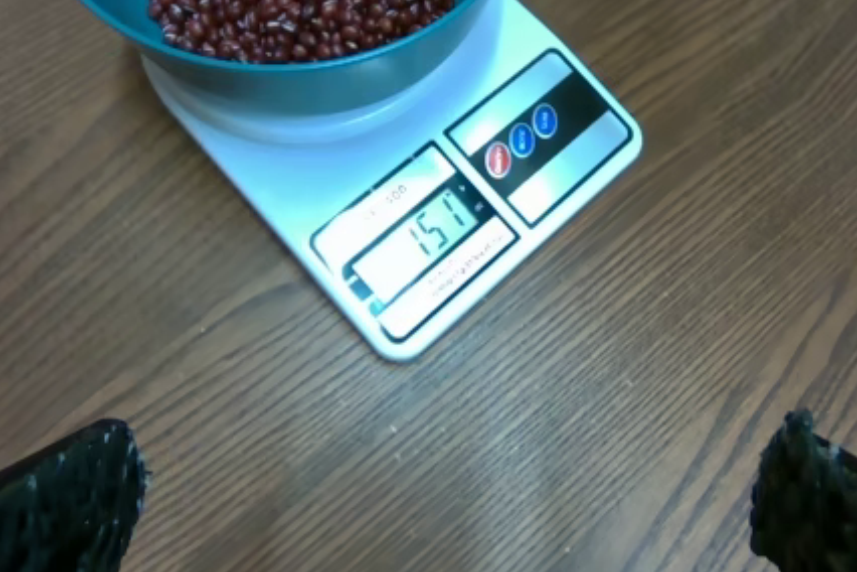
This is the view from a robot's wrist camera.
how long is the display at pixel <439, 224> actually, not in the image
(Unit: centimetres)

5.1

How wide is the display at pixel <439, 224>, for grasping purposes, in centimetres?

2.0

